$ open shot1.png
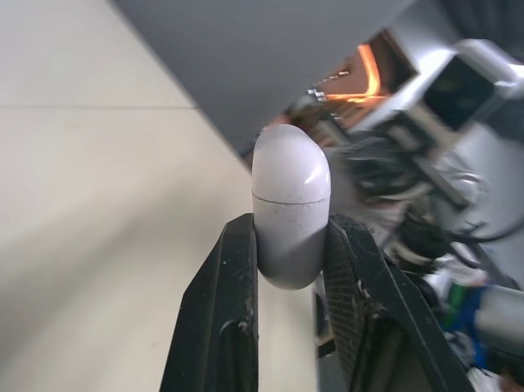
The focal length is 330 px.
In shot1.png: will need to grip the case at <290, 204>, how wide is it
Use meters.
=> 0.020 m
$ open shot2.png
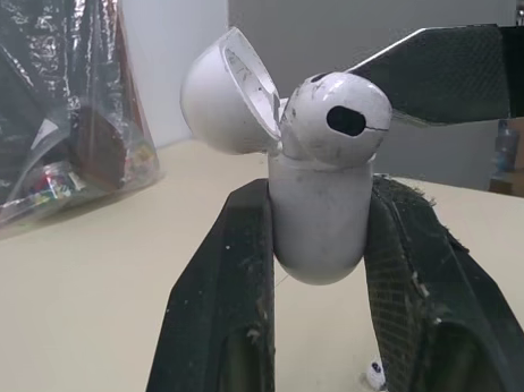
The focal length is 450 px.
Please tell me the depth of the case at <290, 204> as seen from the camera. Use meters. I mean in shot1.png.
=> 0.078 m
